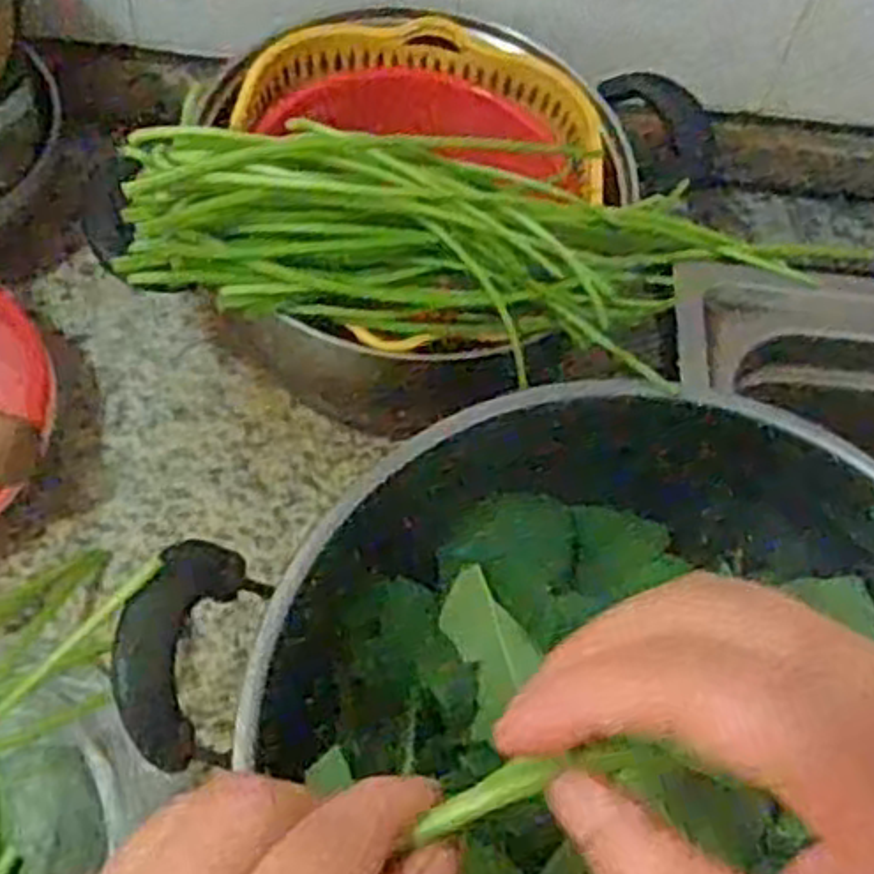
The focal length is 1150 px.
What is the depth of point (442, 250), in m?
0.503
